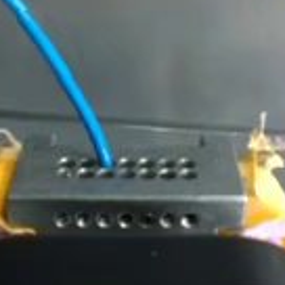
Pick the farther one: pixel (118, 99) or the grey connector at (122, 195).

pixel (118, 99)

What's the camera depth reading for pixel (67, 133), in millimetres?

293 mm

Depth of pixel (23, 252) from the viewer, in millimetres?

85 mm

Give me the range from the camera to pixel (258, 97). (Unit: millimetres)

263 mm

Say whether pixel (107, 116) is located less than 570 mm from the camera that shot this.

yes

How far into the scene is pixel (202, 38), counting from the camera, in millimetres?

264 mm

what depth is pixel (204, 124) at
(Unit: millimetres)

272 mm

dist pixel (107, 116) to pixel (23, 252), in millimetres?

202 mm

